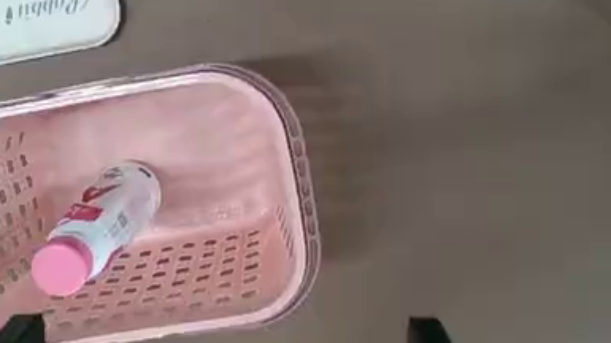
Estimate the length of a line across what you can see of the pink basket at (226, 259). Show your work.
True size ≈ 19.8 cm
Edge pixels: (90, 84), (131, 340)
Size in the image = √((131 - 90)² + (340 - 84)²) = 259 px
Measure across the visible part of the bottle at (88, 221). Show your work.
True size ≈ 5.1 cm
Edge pixels: (71, 204), (117, 250)
Size in the image = √((117 - 71)² + (250 - 204)²) = 65 px
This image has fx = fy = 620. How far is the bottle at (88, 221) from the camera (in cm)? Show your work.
Depth = focal length × true size / size in the image = 620 × 5.1 / 65 = 48.6 cm
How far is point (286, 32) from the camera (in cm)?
59.3
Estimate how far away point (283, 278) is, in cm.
47.7
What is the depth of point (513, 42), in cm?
58.8
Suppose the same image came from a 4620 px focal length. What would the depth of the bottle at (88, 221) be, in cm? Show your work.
Depth = focal length × true size / size in the image = 4620 × 5.1 / 65 = 362.5 cm
